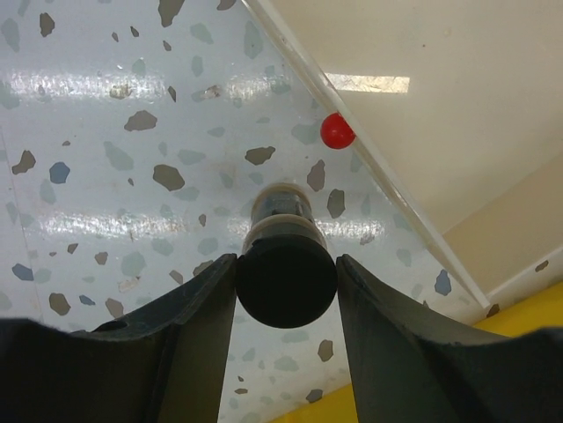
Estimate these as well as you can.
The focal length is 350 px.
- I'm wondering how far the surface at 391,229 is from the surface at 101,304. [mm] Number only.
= 218
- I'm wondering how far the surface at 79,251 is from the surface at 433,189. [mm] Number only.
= 248
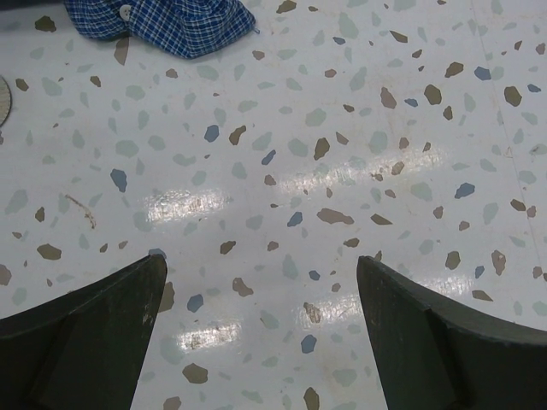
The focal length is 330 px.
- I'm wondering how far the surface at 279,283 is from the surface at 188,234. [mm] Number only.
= 87
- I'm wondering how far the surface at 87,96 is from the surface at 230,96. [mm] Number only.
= 127
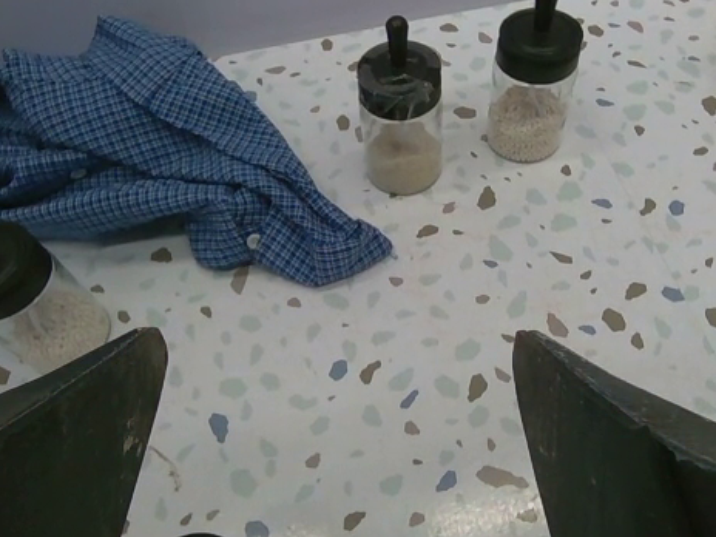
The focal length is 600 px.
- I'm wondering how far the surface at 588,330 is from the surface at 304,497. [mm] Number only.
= 223
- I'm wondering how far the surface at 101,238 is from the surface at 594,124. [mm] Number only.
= 441
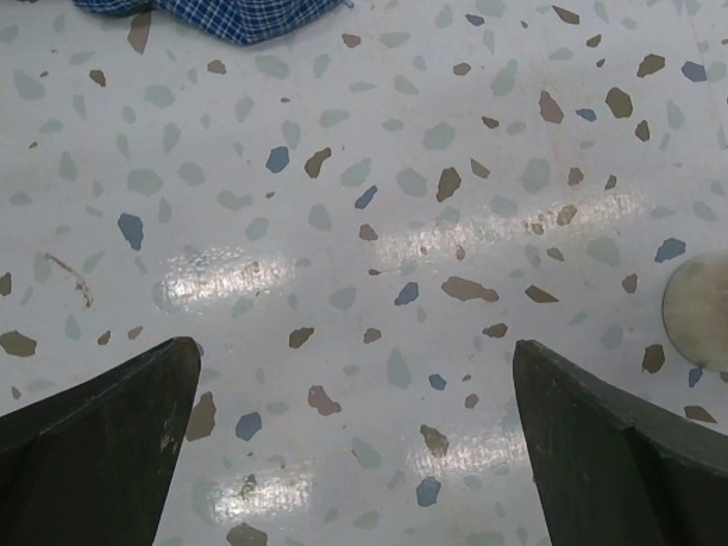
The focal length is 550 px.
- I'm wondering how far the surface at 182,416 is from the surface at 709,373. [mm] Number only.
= 277
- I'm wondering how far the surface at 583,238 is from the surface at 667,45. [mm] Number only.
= 128
